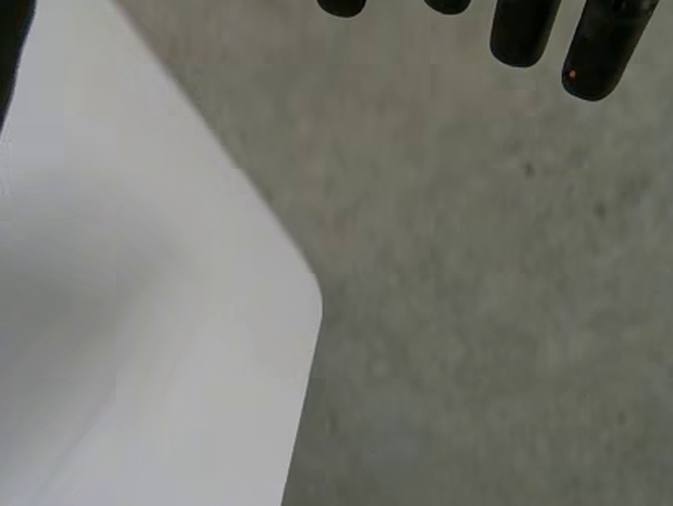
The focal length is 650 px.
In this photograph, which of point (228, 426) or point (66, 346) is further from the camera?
point (228, 426)

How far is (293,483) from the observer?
28.79 inches

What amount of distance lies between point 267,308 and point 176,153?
13.3 cm

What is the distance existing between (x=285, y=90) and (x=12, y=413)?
360mm

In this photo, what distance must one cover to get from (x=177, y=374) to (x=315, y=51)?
0.294 metres

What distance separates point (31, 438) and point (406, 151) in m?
0.382

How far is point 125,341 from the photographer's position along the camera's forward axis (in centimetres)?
31.7

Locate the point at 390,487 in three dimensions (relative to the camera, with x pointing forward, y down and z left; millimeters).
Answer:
(717, 258, -59)

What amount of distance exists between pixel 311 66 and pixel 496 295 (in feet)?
0.867

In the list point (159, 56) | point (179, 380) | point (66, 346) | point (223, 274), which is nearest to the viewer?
point (66, 346)

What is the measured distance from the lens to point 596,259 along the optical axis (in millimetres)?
572

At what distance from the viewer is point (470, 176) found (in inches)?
21.65

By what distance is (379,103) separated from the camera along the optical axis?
0.530 meters

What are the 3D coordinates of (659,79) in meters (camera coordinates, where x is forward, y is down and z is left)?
(0.501, -0.135, -0.250)

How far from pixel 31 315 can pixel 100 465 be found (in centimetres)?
7.0

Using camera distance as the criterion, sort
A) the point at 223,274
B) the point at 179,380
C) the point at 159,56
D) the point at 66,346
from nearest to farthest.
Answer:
1. the point at 66,346
2. the point at 179,380
3. the point at 223,274
4. the point at 159,56

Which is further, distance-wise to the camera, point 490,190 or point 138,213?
point 490,190

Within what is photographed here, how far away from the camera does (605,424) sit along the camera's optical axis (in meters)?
0.648

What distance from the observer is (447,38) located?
503 millimetres

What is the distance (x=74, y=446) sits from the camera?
0.853 ft

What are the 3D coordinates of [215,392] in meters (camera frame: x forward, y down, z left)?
(0.365, 0.079, 0.069)

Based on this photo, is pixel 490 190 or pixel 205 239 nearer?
pixel 205 239

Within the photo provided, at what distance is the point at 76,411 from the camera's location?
0.883 ft
